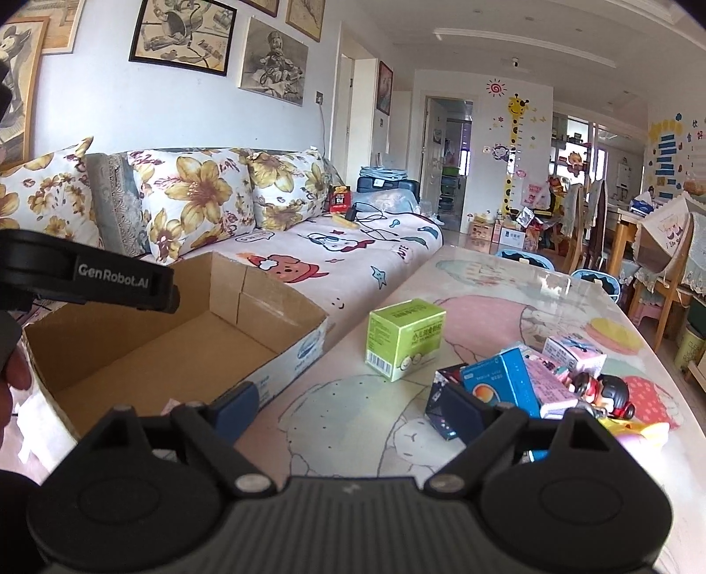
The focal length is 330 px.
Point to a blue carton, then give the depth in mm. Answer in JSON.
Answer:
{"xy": [499, 382], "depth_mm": 214}

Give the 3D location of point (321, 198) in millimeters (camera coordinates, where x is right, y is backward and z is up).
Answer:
(-148, -1539, 549)

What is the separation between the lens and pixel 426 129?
3.702 metres

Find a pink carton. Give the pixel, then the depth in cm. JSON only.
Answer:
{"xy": [574, 353], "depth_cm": 32.9}

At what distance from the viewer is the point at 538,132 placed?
3100mm

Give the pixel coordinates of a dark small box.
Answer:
(441, 409)

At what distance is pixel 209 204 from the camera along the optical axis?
36.32 inches

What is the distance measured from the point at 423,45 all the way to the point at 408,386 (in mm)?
3683

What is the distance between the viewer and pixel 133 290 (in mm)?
101

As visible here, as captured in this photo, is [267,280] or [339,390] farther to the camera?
[267,280]

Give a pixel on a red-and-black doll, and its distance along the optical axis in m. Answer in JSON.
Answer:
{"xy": [605, 393], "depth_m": 0.266}

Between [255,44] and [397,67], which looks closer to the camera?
[255,44]

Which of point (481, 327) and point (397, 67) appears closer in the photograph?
point (481, 327)

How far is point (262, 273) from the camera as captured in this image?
0.401 metres

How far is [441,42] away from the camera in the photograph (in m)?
2.394

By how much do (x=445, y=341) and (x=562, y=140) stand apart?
15.778 feet

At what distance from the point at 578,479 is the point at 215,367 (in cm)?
36.7

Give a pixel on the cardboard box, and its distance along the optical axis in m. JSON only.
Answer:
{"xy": [274, 309], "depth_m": 0.404}

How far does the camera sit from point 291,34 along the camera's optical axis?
1337mm

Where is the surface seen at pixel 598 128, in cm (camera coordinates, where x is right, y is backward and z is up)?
(349.2, -313.7, 258.1)

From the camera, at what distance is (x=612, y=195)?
3.844 m

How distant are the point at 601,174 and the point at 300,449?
5781 mm

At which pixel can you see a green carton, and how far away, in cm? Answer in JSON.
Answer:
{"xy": [404, 338], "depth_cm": 32.9}
